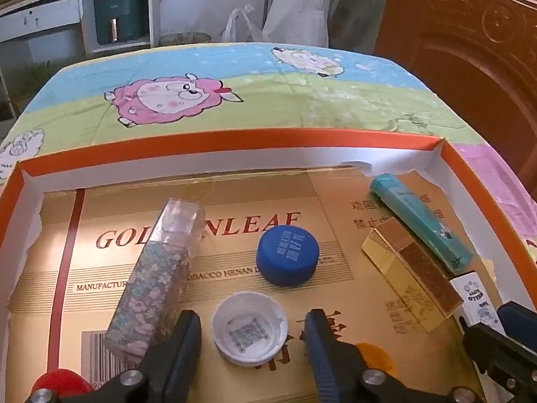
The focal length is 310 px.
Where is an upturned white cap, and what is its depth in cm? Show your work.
Position in the image: (251, 334)
Opposite edges: (212, 328), (287, 328)
Span in pixels = 287 - 212 = 75 px
Real span: about 3.0 cm
Depth = focal length * real span / span in pixels = 310 * 3.0 / 75 = 12.4 cm
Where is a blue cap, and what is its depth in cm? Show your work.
Position in the image: (287, 254)
Opposite edges: (256, 250), (318, 262)
Span in pixels = sqrt((318 - 256)^2 + (262 - 250)^2) = 63 px
Real span: about 2.9 cm
Depth = focal length * real span / span in pixels = 310 * 2.9 / 63 = 14.3 cm
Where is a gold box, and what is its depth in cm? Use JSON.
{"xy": [409, 273], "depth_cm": 13.5}
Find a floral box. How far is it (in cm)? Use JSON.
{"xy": [156, 279], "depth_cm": 11.9}
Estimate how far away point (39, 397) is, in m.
0.062
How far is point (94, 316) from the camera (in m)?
0.127
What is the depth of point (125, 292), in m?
0.114
